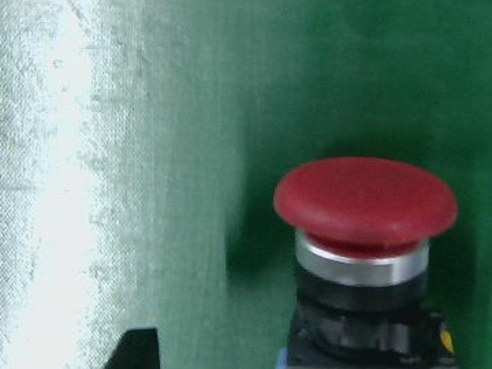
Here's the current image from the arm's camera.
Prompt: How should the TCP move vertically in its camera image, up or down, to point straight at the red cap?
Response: up

